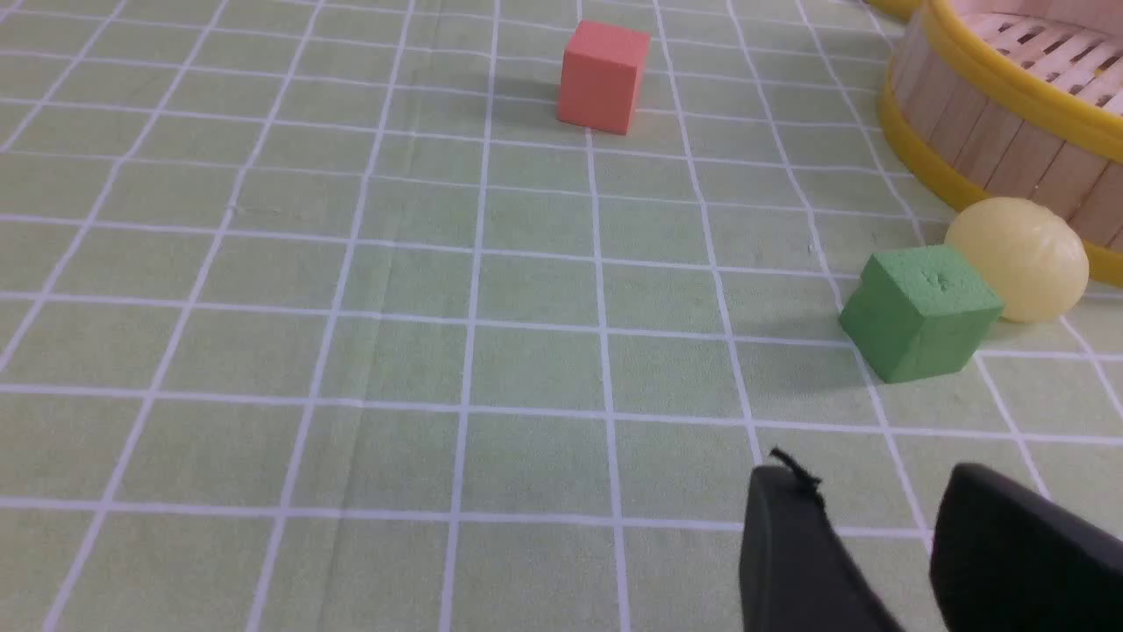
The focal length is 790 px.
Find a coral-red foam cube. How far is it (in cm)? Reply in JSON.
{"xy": [604, 77], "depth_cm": 36.4}
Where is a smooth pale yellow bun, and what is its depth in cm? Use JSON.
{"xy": [1023, 260], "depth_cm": 29.8}
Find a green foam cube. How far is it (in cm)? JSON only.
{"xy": [922, 312], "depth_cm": 26.5}
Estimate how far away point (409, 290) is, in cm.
29.1
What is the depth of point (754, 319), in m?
0.302
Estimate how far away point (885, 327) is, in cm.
28.2
